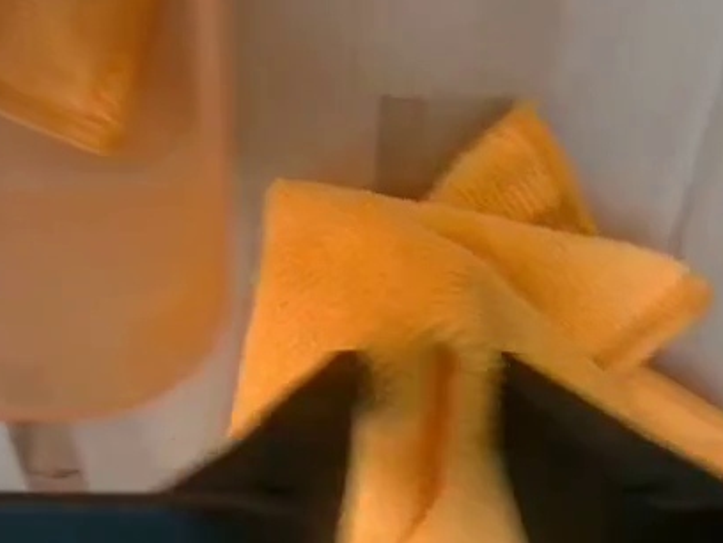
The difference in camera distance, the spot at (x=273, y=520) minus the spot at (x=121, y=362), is -9.4 cm.
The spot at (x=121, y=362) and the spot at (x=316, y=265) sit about 6.4 cm from each other.
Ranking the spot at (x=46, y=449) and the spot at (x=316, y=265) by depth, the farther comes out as the spot at (x=46, y=449).
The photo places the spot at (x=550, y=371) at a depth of 11.1 cm.
